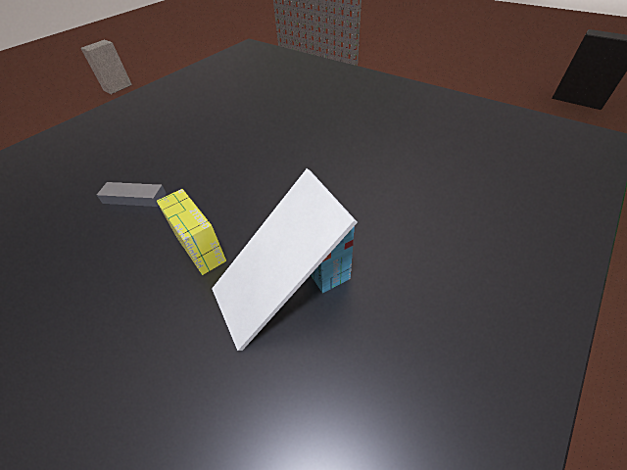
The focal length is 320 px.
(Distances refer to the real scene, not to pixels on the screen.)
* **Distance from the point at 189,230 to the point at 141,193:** 14.4 cm
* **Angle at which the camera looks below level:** 49 deg
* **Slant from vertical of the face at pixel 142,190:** 90 deg
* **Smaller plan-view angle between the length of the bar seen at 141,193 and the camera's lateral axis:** 7 deg
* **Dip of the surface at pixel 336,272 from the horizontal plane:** 90 deg
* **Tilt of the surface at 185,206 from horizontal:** 0 deg
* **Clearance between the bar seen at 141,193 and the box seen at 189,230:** 6.2 cm
